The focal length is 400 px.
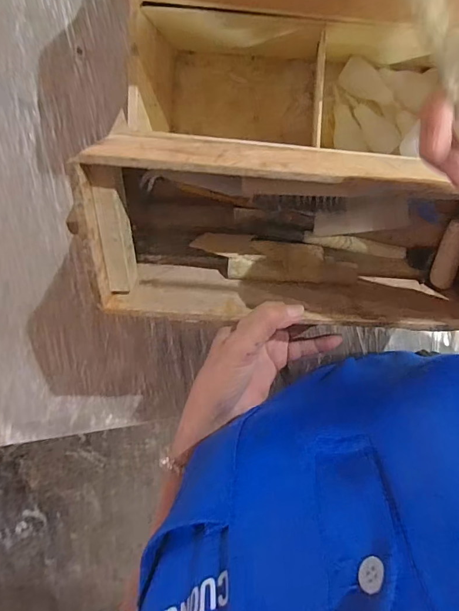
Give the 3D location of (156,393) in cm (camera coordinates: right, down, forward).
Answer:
(-7.4, 9.0, 50.5)

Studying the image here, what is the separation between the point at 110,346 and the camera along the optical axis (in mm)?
503

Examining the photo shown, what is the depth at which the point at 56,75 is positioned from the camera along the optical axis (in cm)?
42.6

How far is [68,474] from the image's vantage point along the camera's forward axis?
145.7cm

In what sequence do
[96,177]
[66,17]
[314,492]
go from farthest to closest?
[66,17], [96,177], [314,492]

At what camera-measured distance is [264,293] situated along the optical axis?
0.326 metres

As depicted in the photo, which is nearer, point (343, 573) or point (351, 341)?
point (343, 573)

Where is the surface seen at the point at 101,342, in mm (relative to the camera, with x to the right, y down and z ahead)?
(-135, 32, 502)

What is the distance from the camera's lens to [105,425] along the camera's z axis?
0.529m

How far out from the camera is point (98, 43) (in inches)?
16.17

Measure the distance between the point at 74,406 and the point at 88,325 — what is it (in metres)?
0.093

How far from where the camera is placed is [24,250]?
1.596ft

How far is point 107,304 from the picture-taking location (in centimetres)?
30.6

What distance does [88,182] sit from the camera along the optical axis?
0.264 m

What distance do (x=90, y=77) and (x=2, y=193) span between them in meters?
0.158

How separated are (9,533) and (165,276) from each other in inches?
56.14

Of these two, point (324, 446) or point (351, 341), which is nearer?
point (324, 446)

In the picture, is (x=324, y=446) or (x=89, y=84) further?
(x=89, y=84)

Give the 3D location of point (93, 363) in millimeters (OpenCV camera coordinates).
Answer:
(-144, 55, 509)

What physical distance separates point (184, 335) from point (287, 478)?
0.286 meters

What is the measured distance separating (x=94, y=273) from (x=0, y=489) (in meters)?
1.388

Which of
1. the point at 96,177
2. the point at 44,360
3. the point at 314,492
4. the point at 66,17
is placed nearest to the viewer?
the point at 314,492

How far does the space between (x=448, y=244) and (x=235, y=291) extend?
0.604 ft
